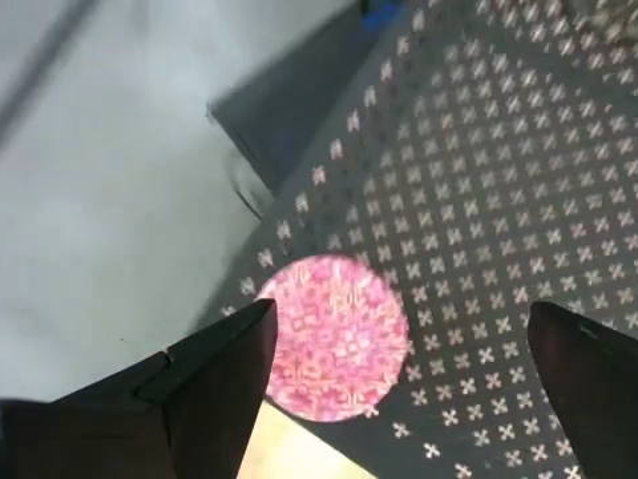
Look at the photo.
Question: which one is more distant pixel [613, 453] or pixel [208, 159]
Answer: pixel [208, 159]

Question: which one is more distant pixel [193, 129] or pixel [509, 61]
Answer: pixel [193, 129]

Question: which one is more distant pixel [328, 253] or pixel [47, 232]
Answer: pixel [47, 232]

